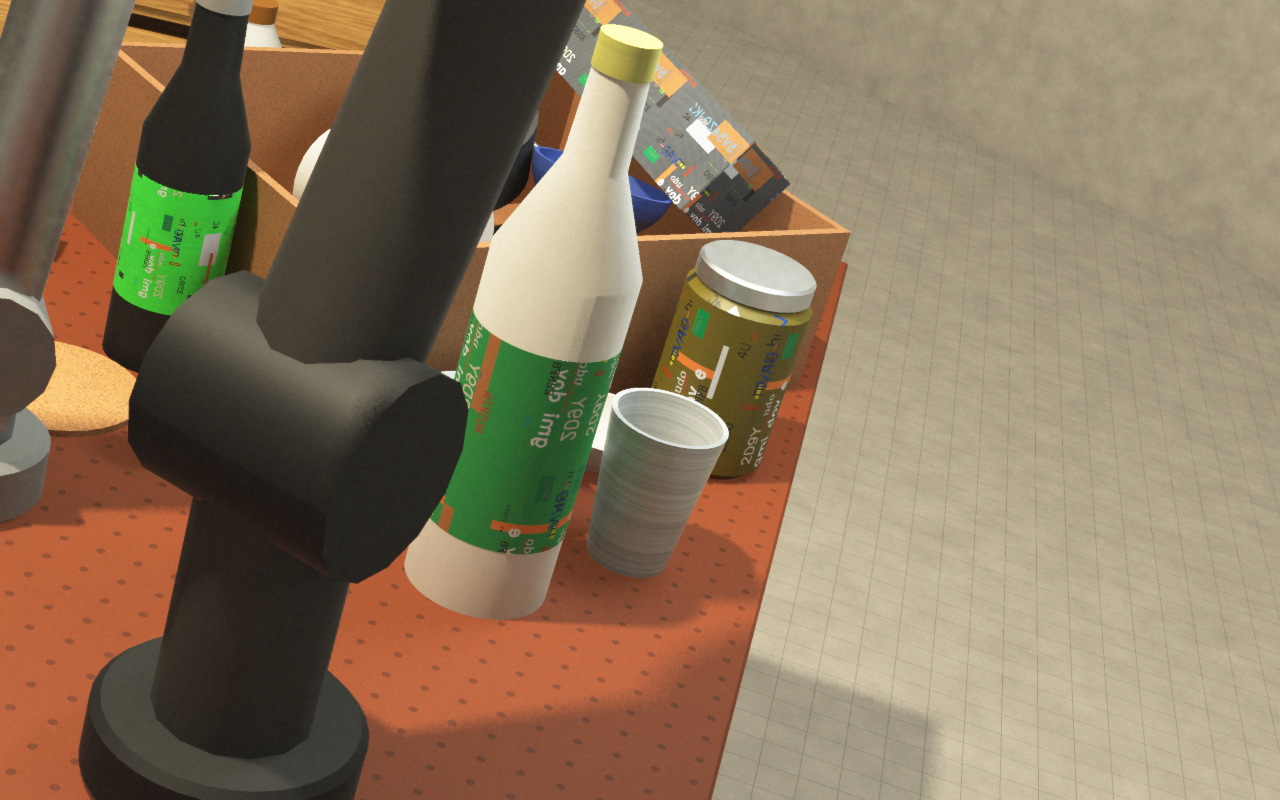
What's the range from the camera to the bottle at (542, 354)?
roughly 37.7 in
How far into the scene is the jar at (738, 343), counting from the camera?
roughly 46.7 in
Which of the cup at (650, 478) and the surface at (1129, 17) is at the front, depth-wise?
the cup at (650, 478)
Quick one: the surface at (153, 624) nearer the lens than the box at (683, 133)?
yes
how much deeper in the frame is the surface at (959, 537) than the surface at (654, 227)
roughly 48.9 in
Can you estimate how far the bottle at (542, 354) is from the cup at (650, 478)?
roughly 5.4 in
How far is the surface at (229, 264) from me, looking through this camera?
roughly 46.1 in
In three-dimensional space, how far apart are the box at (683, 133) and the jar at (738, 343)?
roughly 8.1 in
